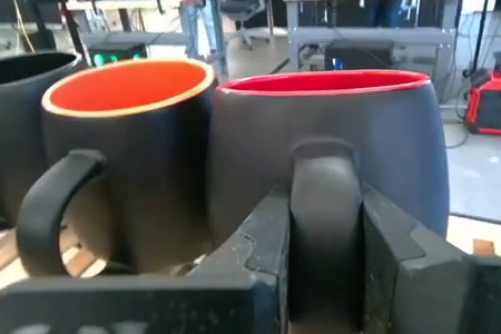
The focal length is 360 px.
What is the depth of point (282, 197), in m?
0.097
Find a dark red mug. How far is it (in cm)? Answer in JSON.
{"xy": [330, 135], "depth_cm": 10.5}
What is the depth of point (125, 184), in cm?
16.5
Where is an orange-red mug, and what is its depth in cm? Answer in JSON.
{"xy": [129, 135], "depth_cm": 16.0}
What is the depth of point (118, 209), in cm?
17.0
